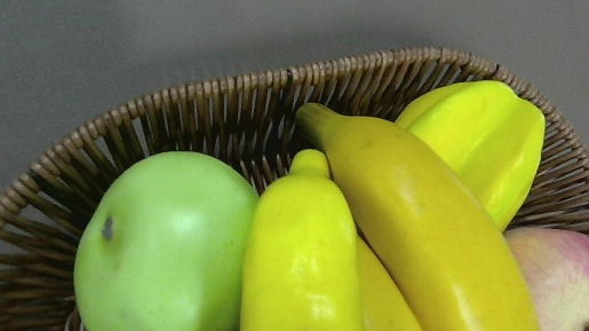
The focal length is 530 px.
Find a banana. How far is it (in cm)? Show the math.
Location: (442, 247)
Endpoints: (394, 280), (493, 221)
Size in pixels = sqrt((493 - 394)^2 + (280 - 221)^2) = 115 px
True size ≈ 3.4 cm
Depth = focal length * true size / size in pixels = 530 * 3.4 / 115 = 15.7 cm
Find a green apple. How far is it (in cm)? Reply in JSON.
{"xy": [164, 237], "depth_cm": 16.5}
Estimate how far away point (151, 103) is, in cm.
19.0
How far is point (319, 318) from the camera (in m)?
0.134
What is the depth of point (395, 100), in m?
0.241
